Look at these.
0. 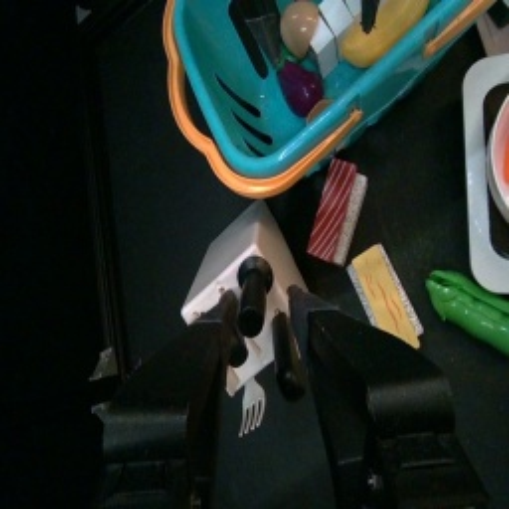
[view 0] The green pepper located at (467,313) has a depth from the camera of 26 cm.
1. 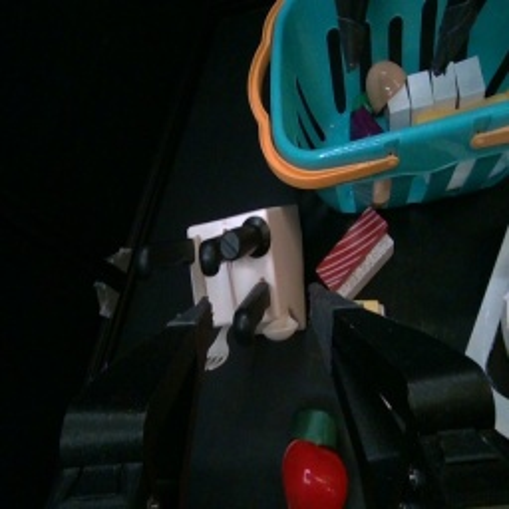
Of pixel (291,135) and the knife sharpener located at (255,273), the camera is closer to the knife sharpener located at (255,273).
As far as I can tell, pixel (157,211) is 47 cm from the camera.
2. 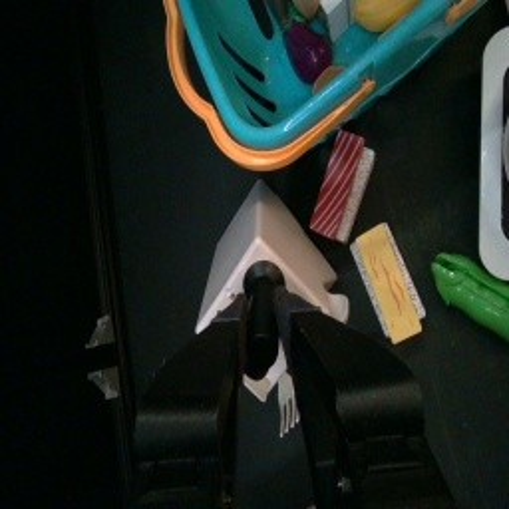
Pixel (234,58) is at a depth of 30 cm.
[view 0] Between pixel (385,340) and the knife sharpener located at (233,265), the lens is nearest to pixel (385,340).
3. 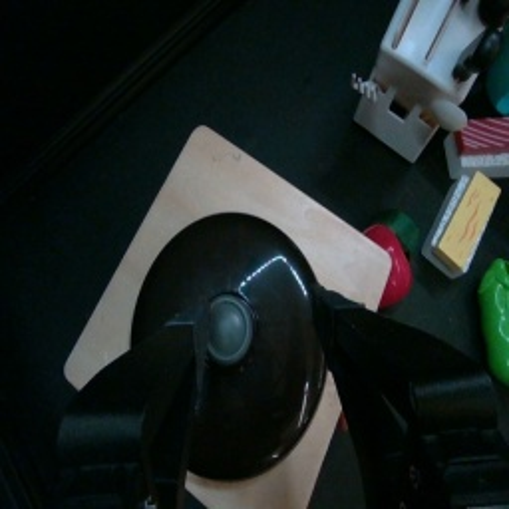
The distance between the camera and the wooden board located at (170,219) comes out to 20 cm.
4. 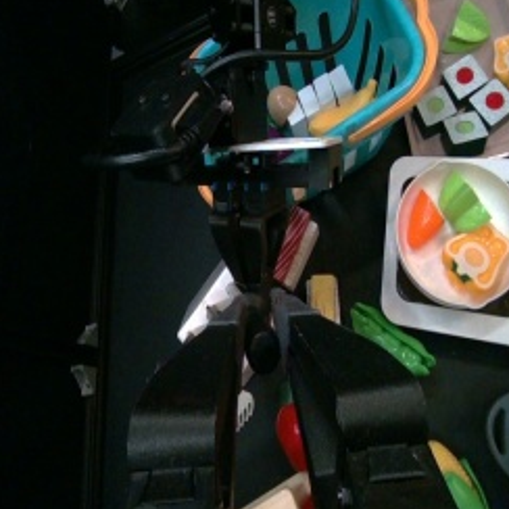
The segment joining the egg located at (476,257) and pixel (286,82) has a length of 29 cm.
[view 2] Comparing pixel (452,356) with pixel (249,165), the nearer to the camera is pixel (249,165).
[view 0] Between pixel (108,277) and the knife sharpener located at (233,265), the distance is 27 cm.
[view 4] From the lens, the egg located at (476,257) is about 31 cm away.
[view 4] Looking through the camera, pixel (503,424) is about 29 cm away.
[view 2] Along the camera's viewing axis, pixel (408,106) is 30 cm out.
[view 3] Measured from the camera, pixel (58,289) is 30 cm away.
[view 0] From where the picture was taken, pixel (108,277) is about 42 cm away.
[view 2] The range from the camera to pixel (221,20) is 29 cm.
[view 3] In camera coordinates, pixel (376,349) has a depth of 9 cm.
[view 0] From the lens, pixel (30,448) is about 29 cm away.
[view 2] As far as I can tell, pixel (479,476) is 26 cm from the camera.
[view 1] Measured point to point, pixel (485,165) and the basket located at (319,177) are 15 cm apart.
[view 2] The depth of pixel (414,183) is 29 cm.
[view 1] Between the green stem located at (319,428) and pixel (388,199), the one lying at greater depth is pixel (388,199).
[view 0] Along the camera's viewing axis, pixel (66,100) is 44 cm out.
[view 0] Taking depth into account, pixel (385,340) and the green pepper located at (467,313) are 22 cm apart.
